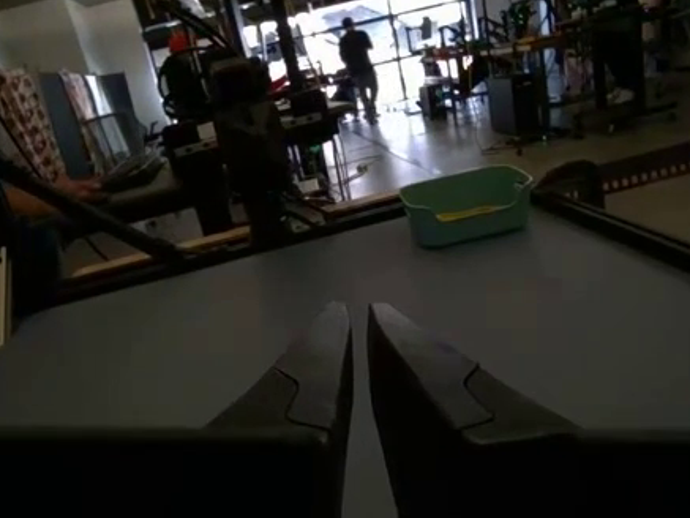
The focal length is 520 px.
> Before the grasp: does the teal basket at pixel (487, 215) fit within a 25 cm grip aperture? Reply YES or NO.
YES
